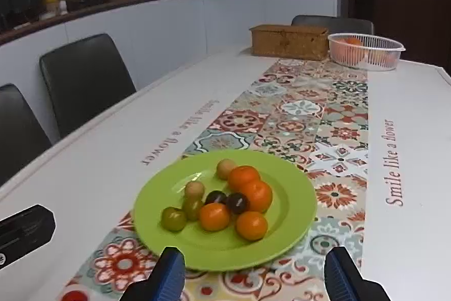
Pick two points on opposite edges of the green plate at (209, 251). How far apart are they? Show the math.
Actual size ≈ 21.6 cm
Edge pixels: (133, 218), (316, 202)
Apparent size = √((316 - 133)² + (218 - 202)²) = 184 px
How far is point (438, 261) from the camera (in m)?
0.298
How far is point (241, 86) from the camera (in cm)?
78.2
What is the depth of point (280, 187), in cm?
40.5
